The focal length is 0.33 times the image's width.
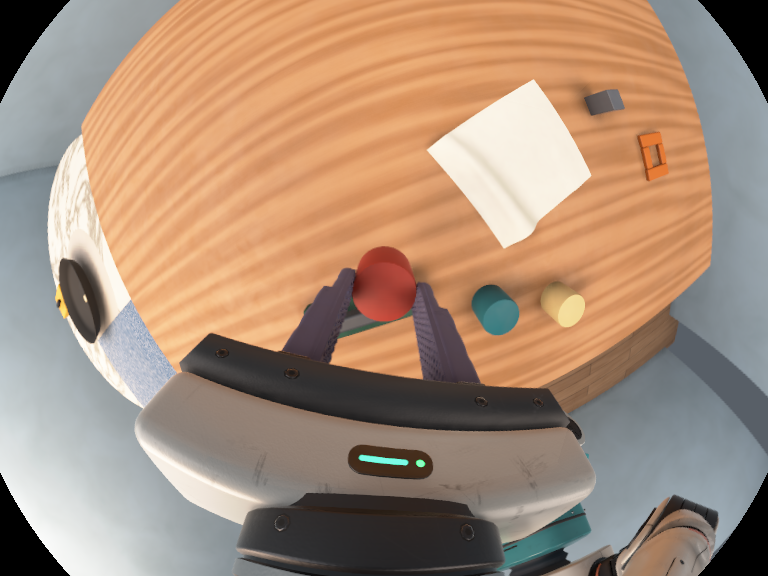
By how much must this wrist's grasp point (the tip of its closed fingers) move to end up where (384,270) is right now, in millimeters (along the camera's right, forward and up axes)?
(0, -17, 14)

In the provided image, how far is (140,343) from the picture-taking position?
412 millimetres

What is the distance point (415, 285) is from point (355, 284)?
46mm

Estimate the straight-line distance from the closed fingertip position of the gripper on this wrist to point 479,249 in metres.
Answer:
0.169

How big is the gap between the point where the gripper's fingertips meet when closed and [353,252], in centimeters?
12.6

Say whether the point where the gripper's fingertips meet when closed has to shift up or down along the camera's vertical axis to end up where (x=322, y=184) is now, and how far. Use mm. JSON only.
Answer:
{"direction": "up", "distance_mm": 127}

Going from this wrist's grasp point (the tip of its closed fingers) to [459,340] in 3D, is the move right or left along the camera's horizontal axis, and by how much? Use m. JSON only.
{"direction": "right", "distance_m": 0.039}

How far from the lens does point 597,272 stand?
12.45 inches

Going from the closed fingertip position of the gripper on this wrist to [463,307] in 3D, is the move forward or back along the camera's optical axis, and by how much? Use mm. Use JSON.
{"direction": "forward", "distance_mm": 135}

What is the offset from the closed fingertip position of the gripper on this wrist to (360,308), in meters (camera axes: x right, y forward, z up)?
(-0.019, -0.005, -0.016)

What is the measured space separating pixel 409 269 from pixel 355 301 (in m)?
0.049

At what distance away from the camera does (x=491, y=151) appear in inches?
10.48

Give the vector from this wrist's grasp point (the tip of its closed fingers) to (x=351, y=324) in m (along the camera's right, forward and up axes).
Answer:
(-0.039, 0.094, -0.043)

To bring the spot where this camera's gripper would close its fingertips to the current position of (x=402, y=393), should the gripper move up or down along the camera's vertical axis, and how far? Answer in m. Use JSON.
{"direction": "down", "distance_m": 0.030}

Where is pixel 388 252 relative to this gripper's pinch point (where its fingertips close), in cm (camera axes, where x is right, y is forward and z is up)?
(0.4, 0.7, 3.1)

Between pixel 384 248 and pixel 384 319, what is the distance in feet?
0.210

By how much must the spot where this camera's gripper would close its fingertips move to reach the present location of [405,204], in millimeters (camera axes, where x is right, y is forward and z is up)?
(25, 88, 101)

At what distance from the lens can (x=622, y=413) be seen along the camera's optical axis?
45.80 inches

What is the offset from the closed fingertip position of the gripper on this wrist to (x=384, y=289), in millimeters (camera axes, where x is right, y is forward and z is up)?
(0, -14, 0)

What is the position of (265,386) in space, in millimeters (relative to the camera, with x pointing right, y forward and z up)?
(-32, 61, -27)
